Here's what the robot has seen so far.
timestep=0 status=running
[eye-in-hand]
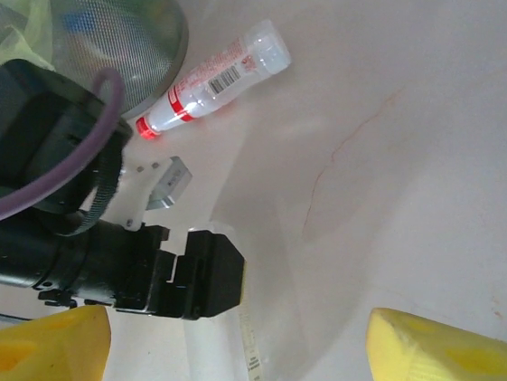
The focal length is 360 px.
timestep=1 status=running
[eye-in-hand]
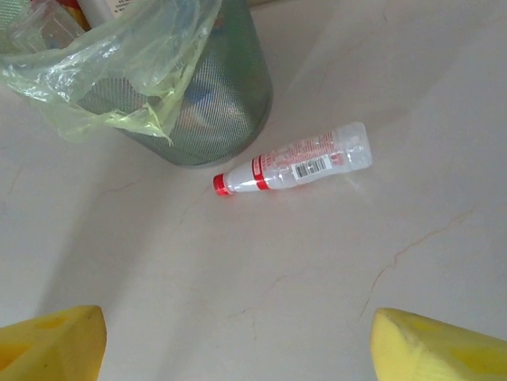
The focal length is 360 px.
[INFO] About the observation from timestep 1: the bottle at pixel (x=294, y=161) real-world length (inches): 8
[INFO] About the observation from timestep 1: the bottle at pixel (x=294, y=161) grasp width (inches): 2
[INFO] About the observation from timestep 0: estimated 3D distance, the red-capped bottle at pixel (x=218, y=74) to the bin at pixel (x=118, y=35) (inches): 5
